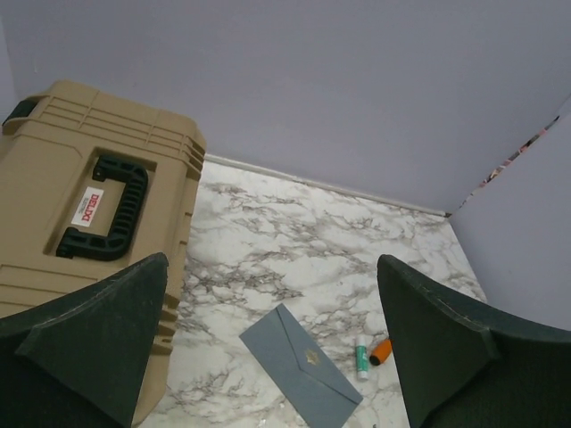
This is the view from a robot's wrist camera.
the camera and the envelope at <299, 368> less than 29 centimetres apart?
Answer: No
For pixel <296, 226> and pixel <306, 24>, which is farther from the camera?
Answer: pixel <296, 226>
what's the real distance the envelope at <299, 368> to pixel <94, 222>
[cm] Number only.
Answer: 40.9
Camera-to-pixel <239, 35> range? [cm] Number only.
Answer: 65.7
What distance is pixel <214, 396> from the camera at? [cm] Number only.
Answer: 52.5
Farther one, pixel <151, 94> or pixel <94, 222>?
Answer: pixel <151, 94>
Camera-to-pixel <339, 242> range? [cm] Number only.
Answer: 84.5
